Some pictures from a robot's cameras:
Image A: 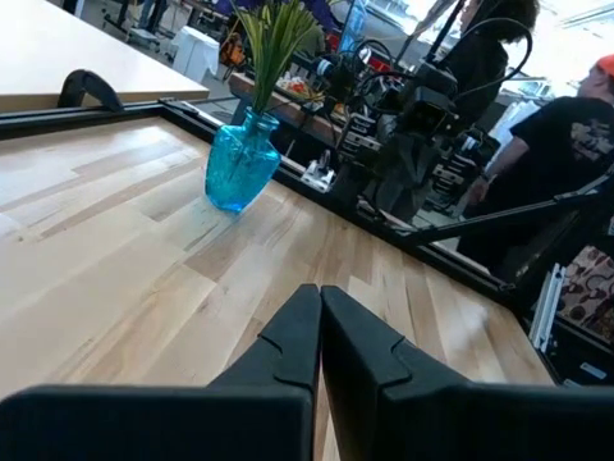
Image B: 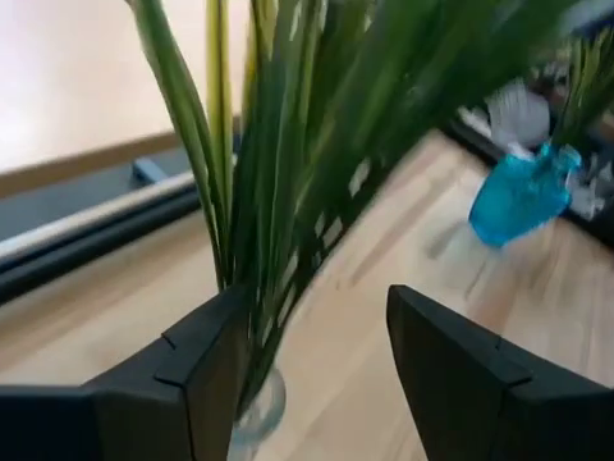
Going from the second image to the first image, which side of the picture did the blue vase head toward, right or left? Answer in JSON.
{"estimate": "left"}

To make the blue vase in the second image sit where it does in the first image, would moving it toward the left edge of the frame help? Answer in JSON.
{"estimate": "yes"}

